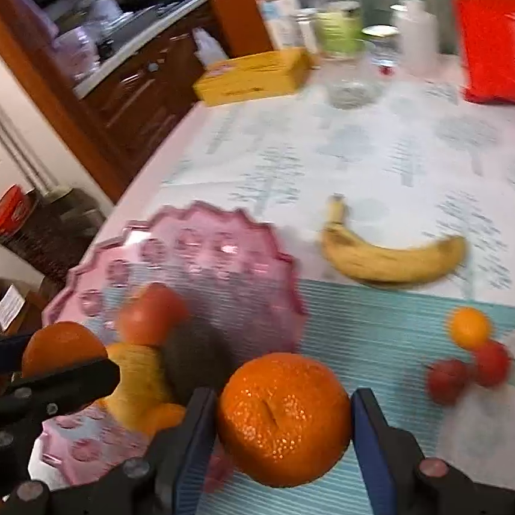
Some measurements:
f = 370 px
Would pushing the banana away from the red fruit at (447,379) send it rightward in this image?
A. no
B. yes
A. no
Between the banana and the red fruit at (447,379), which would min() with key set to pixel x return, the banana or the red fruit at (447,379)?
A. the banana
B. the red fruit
A. the banana
